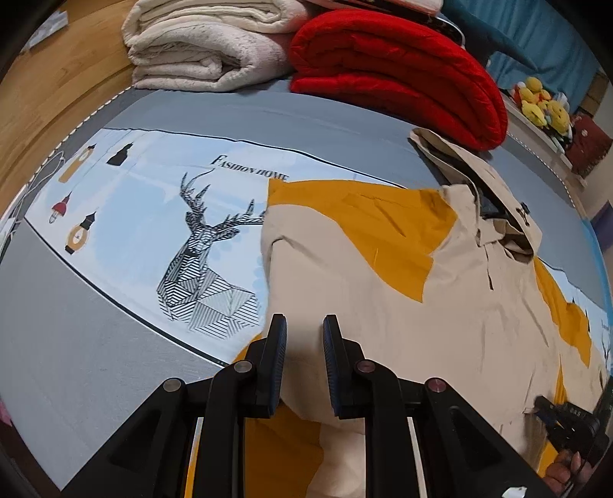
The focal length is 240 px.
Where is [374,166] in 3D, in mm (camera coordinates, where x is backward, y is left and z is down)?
(-359, -115, -156)

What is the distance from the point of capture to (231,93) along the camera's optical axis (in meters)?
0.452

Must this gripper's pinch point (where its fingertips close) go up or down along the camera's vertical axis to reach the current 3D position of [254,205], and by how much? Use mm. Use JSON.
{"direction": "up", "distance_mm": 106}

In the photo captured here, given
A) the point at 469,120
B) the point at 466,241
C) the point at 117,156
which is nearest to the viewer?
the point at 466,241

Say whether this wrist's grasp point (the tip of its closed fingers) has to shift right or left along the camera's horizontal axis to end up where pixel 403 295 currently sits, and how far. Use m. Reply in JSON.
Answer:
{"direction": "right", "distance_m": 0.104}

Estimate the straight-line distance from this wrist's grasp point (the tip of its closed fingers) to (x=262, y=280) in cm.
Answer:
12.8

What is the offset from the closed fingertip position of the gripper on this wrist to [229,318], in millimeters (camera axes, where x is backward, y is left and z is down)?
(-94, 75, 24)

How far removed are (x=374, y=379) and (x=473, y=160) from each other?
1.515ft

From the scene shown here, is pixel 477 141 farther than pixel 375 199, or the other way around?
pixel 477 141

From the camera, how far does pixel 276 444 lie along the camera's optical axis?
161mm

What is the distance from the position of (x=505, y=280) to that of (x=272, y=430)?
1.211 ft

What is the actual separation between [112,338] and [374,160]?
462mm

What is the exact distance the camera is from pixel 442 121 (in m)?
0.421

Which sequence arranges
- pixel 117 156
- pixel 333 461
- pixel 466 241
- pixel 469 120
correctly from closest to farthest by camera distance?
pixel 333 461
pixel 466 241
pixel 117 156
pixel 469 120

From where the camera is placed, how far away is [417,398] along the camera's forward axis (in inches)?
2.53

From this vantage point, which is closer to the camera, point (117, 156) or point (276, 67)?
point (117, 156)

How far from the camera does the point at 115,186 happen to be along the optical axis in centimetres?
29.3

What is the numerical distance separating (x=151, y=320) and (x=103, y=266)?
11.9 centimetres

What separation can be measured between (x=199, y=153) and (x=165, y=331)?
286 millimetres

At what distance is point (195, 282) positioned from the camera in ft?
0.780

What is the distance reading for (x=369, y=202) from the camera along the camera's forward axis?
11.64 inches

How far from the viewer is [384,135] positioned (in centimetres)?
41.4

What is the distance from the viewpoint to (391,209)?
29.6 centimetres

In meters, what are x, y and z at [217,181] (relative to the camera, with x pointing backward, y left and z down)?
(-0.309, 0.125, -0.113)

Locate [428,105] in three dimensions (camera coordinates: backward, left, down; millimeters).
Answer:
(-403, -284, -357)

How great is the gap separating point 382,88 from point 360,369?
21.79 inches

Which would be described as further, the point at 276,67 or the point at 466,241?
the point at 276,67
